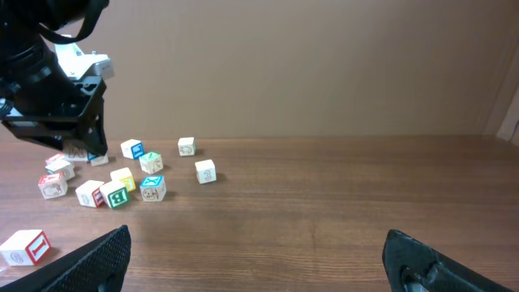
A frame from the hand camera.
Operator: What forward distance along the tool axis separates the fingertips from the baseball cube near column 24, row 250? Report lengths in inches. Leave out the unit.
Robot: 5.8
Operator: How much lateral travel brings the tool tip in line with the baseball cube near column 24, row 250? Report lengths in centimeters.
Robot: left by 26.5
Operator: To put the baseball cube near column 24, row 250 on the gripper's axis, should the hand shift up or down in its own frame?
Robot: down
